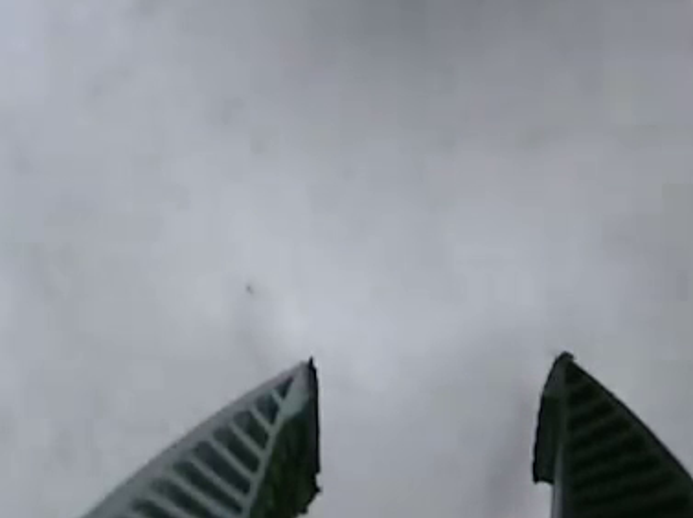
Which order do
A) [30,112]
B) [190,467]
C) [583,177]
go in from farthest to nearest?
[30,112] > [583,177] > [190,467]

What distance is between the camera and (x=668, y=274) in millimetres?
125

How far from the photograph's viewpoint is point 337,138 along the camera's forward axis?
5.54 inches

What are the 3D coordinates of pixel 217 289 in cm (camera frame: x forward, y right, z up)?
(14.6, -2.2, -0.5)

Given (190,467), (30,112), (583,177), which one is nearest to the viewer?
(190,467)

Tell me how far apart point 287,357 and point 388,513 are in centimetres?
3.0

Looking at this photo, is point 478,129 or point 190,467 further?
point 478,129

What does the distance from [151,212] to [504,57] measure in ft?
0.220

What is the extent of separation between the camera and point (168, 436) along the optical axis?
5.79 inches

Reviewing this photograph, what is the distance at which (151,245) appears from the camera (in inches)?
5.88

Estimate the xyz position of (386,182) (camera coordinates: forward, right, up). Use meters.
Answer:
(0.138, 0.007, 0.013)

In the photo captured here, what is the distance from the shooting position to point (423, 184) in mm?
136

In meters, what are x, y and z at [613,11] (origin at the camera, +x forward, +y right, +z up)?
(0.129, 0.041, 0.038)

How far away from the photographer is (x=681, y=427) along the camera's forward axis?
4.89 inches

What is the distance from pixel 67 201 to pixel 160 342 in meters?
0.032

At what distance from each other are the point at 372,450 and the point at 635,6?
8.1cm

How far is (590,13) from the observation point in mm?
130

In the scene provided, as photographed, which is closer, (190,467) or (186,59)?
(190,467)

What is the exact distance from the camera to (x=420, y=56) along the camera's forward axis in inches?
5.40

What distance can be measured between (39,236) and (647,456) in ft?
0.367

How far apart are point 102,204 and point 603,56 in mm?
90

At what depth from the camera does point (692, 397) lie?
0.406 ft
